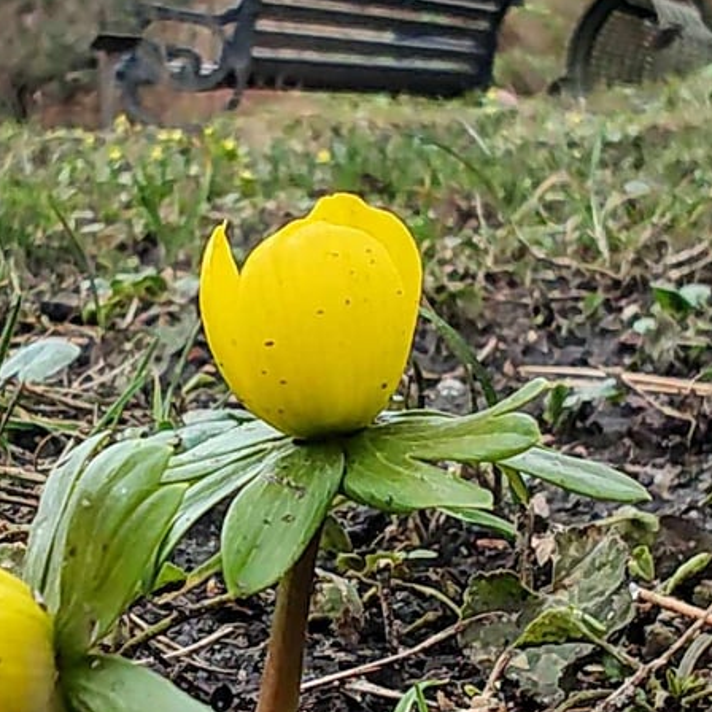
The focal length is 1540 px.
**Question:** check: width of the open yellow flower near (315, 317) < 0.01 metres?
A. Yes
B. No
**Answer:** B

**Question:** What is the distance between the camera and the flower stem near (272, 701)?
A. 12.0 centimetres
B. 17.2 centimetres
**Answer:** B

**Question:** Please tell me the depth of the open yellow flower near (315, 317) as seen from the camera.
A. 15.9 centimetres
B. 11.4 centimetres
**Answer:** A

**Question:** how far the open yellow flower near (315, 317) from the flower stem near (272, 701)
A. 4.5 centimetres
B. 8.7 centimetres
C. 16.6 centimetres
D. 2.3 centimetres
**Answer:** A

